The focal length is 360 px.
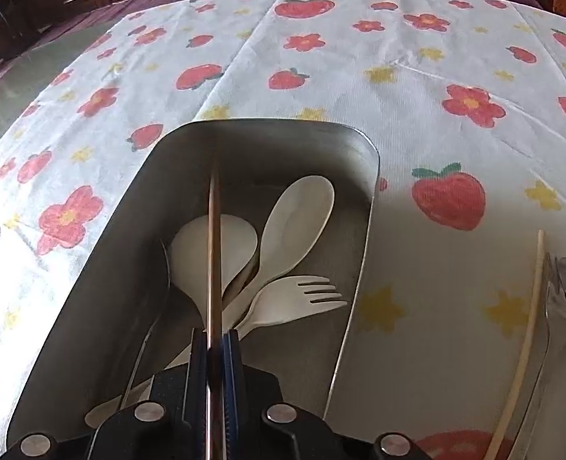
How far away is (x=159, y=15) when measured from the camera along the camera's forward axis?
52.7 centimetres

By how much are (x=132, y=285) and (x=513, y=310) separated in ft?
0.676

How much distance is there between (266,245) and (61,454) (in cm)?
14.8

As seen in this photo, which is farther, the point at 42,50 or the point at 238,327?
the point at 42,50

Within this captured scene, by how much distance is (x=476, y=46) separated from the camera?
31.2 centimetres

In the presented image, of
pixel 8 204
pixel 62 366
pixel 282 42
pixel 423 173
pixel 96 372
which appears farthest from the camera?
pixel 282 42

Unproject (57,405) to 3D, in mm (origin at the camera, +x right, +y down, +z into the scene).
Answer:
(-102, 82, 131)

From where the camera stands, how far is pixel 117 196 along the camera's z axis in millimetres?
258

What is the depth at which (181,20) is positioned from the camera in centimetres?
47.6

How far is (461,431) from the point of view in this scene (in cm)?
13.3

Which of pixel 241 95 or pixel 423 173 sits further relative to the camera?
pixel 241 95

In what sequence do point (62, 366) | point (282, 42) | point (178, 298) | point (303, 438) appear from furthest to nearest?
1. point (282, 42)
2. point (178, 298)
3. point (62, 366)
4. point (303, 438)

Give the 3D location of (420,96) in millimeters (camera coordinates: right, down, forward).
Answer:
(116, -108, 269)

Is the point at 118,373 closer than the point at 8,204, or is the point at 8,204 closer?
the point at 118,373

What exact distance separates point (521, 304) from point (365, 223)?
0.332 ft

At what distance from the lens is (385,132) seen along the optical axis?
24.9 cm

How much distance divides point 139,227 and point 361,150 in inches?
4.82

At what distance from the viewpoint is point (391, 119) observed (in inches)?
10.12

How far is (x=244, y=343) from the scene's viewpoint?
0.571ft

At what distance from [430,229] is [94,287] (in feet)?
0.596

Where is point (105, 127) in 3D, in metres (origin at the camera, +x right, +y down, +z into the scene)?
(-0.175, -0.107, 0.326)

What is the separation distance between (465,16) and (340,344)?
43.1cm

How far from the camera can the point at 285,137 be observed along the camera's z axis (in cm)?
19.3
